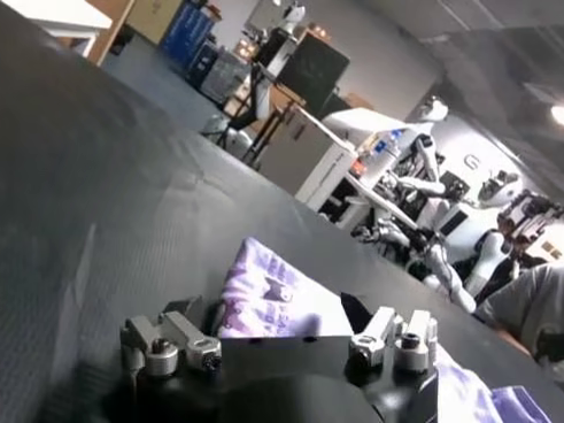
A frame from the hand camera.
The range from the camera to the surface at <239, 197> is 45.6 cm.
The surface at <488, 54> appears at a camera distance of 558.3 cm.
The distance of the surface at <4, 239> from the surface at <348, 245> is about 49.7 cm.
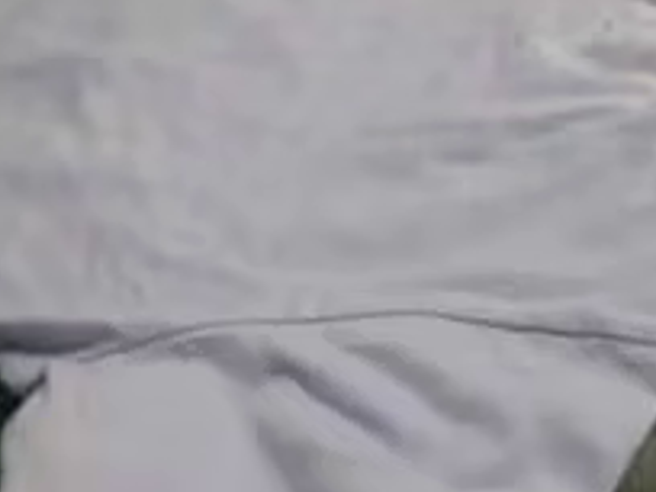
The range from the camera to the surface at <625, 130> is 37.2 cm.
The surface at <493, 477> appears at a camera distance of 27.1 cm.
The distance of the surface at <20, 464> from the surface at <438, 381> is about 12.3 cm.
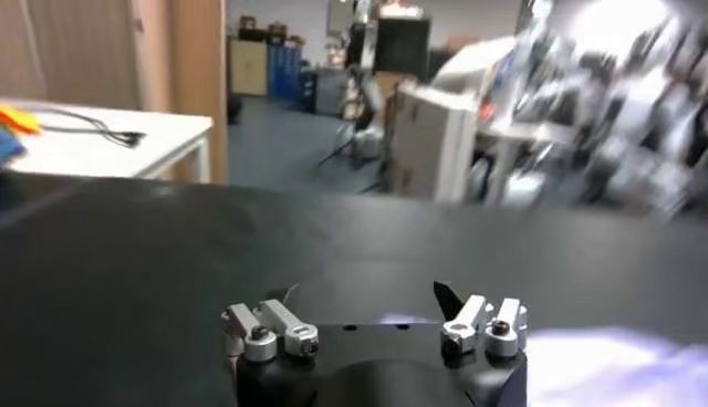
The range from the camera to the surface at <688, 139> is 158.3 cm.
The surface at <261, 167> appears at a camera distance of 326.7 cm.
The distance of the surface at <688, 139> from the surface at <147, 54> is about 242.0 cm.
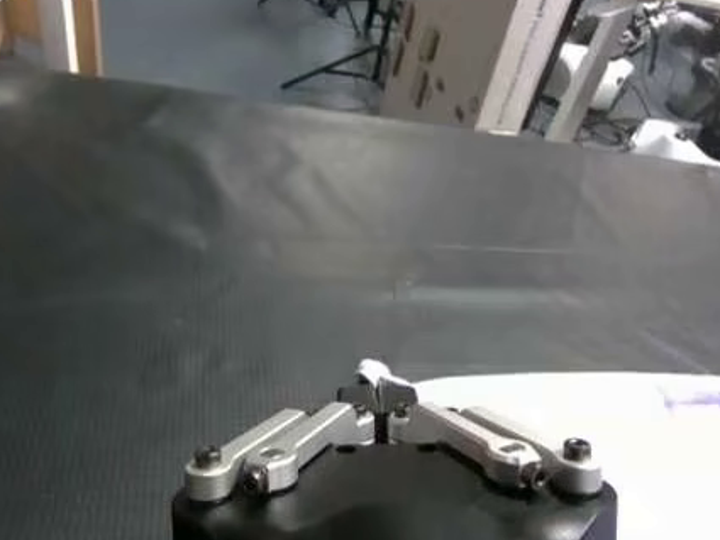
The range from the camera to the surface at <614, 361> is 28.8 cm.
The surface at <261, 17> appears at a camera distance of 278.4 cm.
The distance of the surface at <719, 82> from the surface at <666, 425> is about 214.0 cm.
